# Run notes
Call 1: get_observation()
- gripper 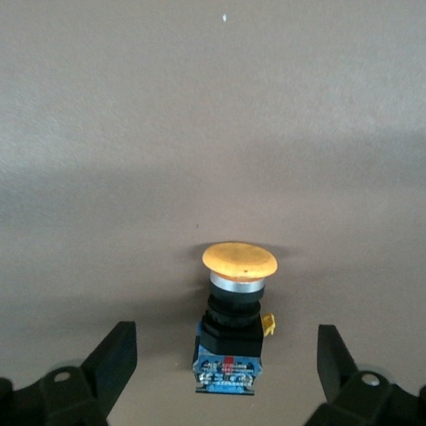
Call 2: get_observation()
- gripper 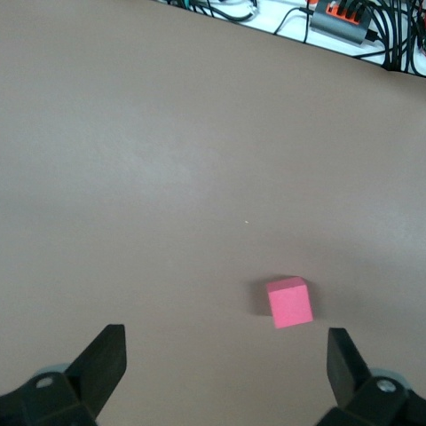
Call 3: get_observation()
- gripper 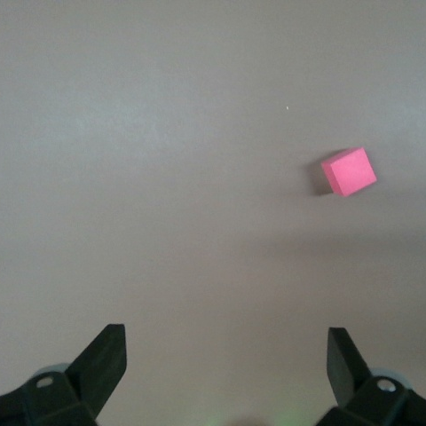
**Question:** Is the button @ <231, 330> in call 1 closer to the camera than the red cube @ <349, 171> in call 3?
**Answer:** yes

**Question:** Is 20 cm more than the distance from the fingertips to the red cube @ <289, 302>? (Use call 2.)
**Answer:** no

